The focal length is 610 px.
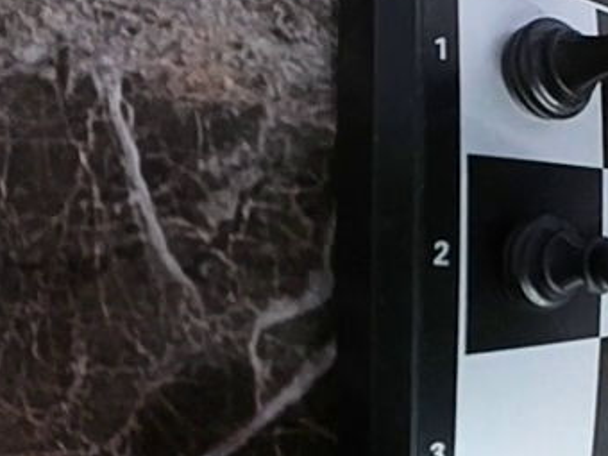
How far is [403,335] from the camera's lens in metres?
0.09

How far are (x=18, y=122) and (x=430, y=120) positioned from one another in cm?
6.2

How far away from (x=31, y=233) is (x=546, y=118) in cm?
8.5

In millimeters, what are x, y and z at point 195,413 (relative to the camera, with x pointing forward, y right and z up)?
(94, -18, -29)

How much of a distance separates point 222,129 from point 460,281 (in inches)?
1.74

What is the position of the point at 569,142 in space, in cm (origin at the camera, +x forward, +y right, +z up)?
(10.0, 4.6, 1.6)

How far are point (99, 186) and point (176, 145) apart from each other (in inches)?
0.53

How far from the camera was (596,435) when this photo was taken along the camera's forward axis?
104mm

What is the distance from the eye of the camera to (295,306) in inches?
3.94

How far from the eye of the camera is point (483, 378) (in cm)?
9.5

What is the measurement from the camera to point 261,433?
9.8 centimetres

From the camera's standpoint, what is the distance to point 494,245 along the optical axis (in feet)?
0.31

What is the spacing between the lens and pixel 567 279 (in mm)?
94

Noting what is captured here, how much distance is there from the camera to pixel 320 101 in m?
0.10

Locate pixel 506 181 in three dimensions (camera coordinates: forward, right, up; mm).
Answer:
(95, 33, 8)

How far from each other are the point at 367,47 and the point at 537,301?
0.05 m

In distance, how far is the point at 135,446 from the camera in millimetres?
90
